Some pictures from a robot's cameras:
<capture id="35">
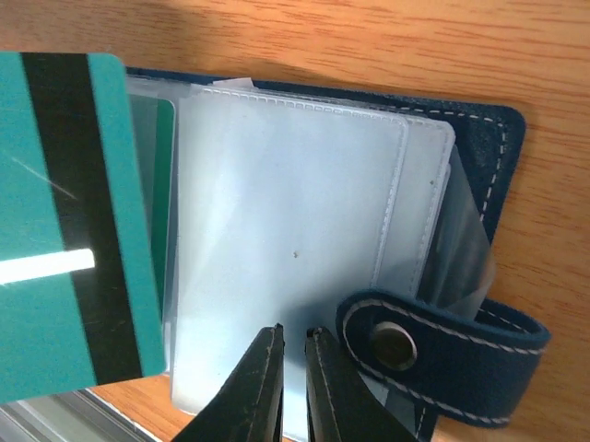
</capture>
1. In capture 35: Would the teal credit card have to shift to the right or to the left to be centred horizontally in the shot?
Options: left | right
right
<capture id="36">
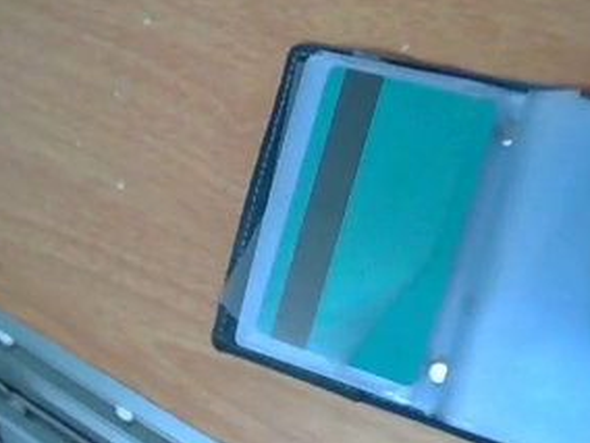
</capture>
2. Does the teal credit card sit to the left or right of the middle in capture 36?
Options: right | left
right
